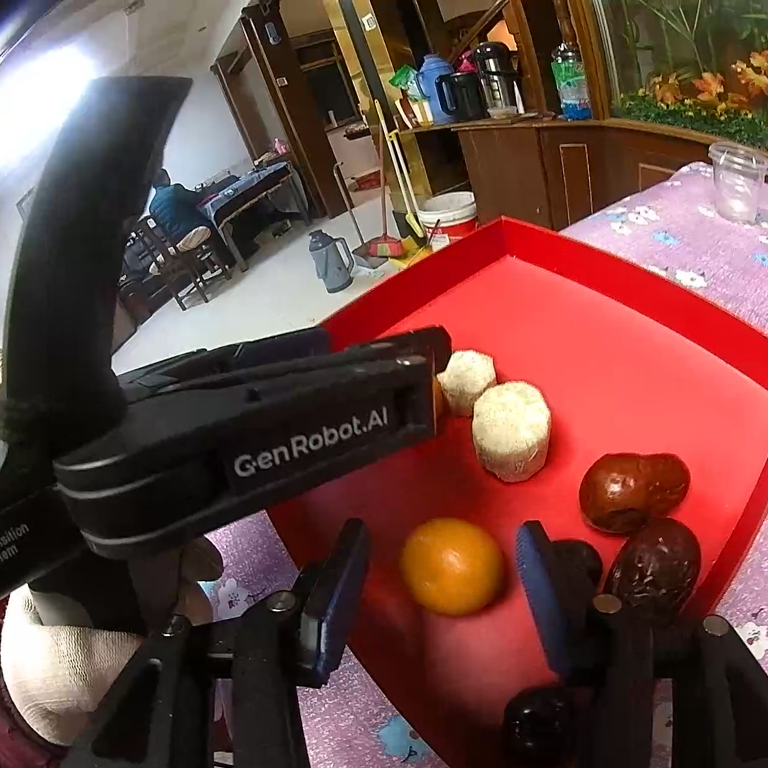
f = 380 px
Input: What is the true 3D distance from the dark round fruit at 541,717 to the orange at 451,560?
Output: 6.2 centimetres
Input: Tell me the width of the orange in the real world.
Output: 3.8 centimetres
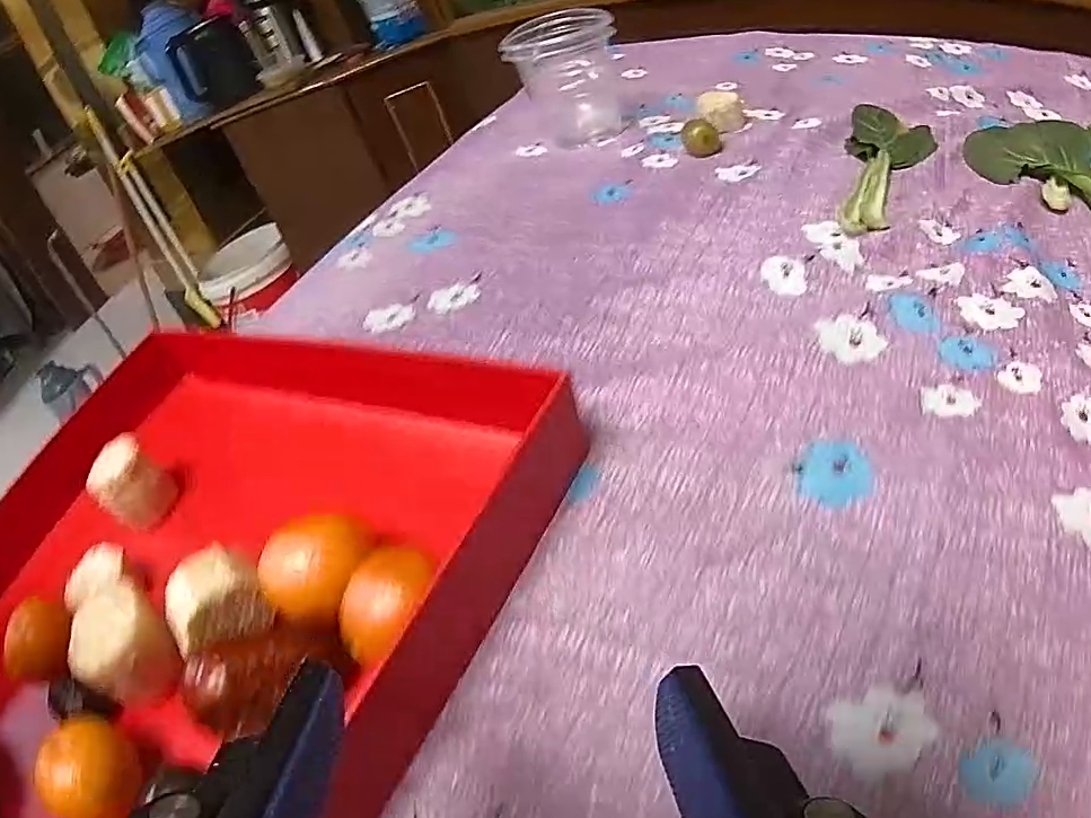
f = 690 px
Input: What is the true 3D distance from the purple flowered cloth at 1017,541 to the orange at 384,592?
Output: 17.6 centimetres
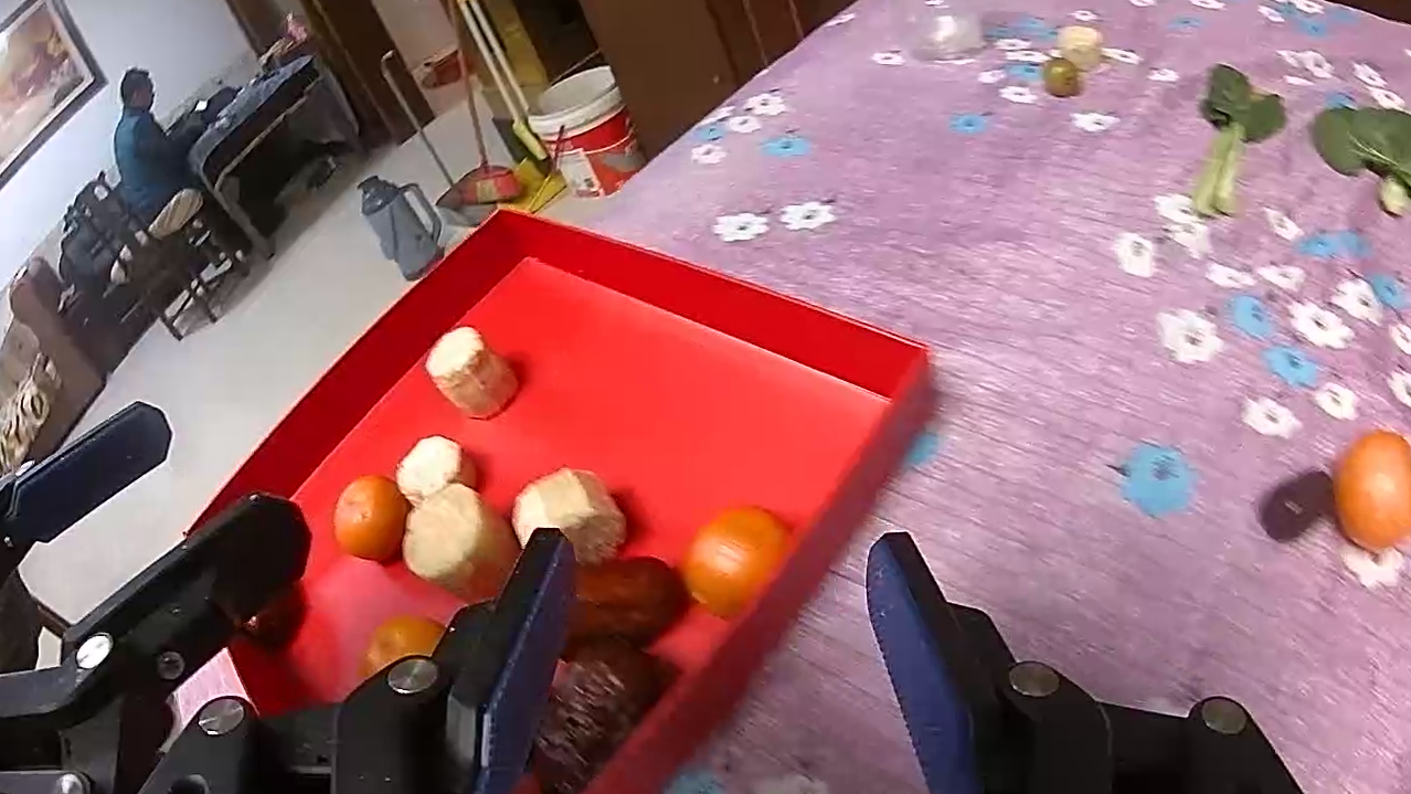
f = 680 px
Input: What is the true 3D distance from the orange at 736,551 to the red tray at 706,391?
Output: 9.0 centimetres
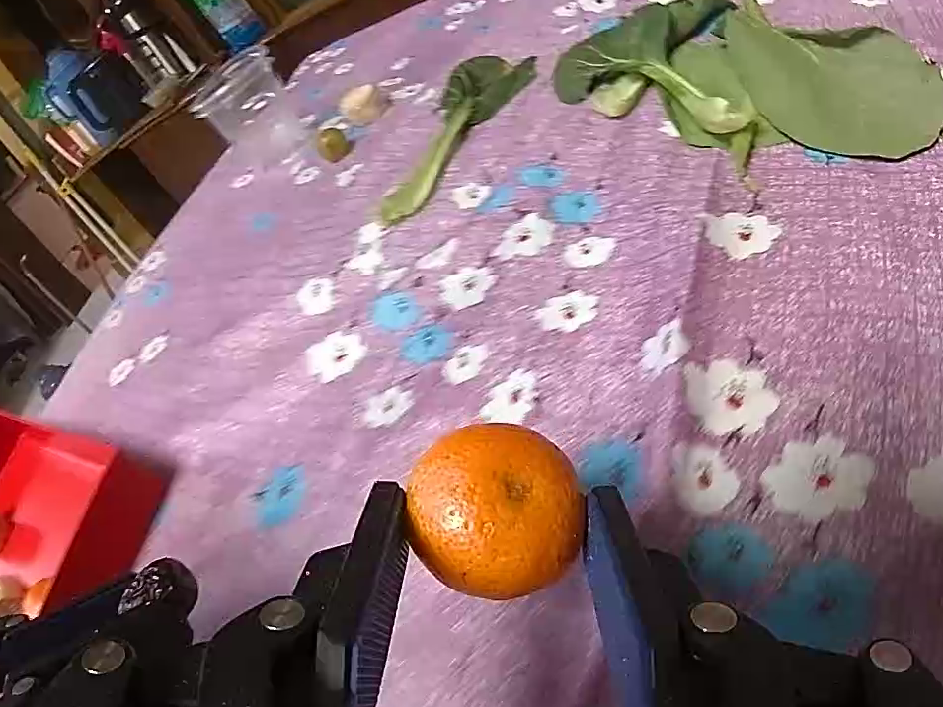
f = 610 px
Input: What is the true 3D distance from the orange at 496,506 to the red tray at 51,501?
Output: 32.3 centimetres
